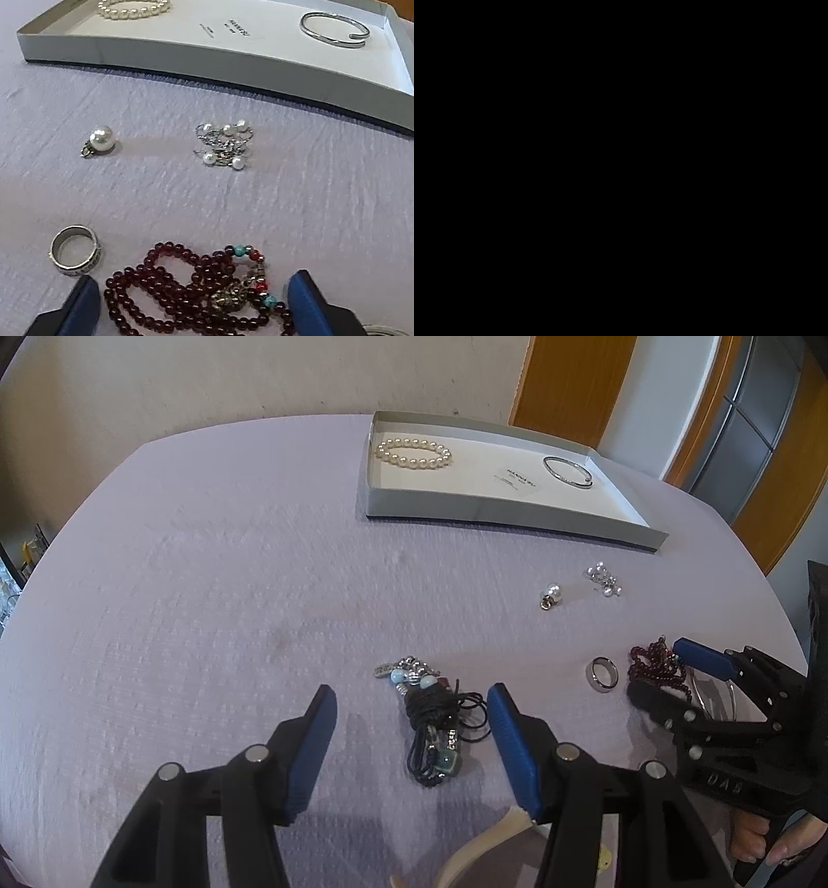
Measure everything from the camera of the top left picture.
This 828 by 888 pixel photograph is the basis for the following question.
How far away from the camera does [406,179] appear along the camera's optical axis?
0.528 ft

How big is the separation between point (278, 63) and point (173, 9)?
0.555 feet

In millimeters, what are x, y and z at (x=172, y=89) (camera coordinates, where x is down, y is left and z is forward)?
(-50, 22, 208)

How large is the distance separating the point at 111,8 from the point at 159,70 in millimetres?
155

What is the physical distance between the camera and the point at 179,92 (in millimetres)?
205

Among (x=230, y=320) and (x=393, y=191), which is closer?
(x=230, y=320)

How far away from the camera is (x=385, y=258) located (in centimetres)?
13.0

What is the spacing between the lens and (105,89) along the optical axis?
8.24 inches

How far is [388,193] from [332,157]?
0.036 metres

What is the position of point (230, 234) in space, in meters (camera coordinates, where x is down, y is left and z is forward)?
(0.028, -0.010, 0.138)

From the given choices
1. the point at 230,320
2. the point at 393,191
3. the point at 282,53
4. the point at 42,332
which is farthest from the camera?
the point at 282,53

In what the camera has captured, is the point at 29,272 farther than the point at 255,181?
No

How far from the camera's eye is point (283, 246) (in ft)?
0.443

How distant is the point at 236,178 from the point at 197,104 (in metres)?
0.060

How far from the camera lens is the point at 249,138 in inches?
6.97

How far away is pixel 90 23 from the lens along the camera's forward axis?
0.286m

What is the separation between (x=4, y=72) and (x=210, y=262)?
233 millimetres

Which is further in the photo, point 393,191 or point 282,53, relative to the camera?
point 282,53

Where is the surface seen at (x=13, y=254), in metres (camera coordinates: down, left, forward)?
(0.037, 0.087, 0.129)

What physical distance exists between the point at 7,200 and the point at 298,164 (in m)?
0.149

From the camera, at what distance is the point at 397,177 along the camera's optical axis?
162 millimetres

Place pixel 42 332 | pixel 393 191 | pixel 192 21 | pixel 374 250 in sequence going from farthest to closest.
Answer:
pixel 192 21 → pixel 393 191 → pixel 374 250 → pixel 42 332

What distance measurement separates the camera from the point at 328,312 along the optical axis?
0.086m
